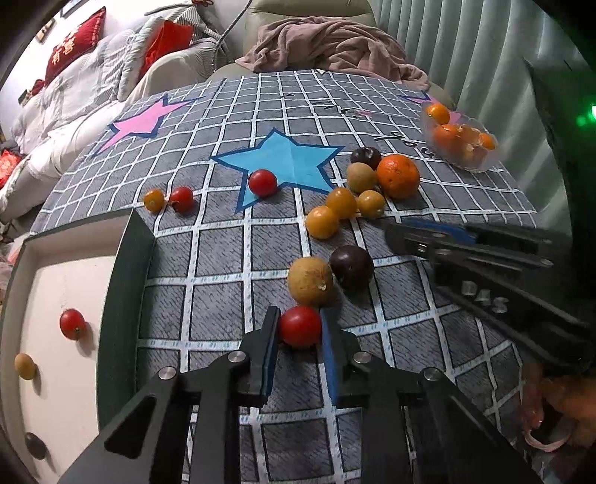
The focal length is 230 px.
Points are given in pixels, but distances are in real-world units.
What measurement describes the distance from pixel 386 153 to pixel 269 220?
15.6 cm

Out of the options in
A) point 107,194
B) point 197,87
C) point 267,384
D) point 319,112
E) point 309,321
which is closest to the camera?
point 267,384

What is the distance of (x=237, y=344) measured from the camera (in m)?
0.118

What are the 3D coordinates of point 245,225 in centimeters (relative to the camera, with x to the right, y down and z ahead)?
(-4.0, -2.1, 16.2)

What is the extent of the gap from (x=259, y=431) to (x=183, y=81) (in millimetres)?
951

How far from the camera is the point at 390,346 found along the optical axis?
120 millimetres

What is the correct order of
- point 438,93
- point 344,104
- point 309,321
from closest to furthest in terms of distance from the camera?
point 309,321 → point 344,104 → point 438,93

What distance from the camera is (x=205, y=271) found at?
14.2 cm

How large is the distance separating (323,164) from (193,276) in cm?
15.0

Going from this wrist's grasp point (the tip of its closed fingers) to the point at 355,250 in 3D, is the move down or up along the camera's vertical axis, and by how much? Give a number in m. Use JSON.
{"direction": "up", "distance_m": 0.037}

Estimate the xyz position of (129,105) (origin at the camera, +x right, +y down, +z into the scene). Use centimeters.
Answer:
(-41.2, -35.8, 34.8)

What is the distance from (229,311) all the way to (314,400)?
0.070 meters

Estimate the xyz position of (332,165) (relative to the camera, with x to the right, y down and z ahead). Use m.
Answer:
(0.029, -0.084, 0.204)

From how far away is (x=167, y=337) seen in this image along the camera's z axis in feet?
0.378

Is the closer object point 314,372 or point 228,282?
point 314,372

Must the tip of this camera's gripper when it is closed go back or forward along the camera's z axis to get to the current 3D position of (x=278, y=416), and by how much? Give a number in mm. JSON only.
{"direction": "back", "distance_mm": 33}

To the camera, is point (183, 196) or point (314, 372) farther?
point (183, 196)

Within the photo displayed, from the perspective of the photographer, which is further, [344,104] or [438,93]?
[438,93]

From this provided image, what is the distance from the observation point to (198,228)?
15.9cm

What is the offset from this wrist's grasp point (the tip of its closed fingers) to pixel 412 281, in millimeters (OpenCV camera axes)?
(76, -17, 12)

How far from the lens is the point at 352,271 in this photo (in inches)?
5.01

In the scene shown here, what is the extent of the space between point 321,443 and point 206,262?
5.17 inches

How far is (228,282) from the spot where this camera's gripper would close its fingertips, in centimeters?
4.8

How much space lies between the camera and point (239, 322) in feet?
0.410

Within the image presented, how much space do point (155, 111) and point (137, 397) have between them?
1.529 feet

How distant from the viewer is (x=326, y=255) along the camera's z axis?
0.151m

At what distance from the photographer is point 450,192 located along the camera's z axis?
197 millimetres
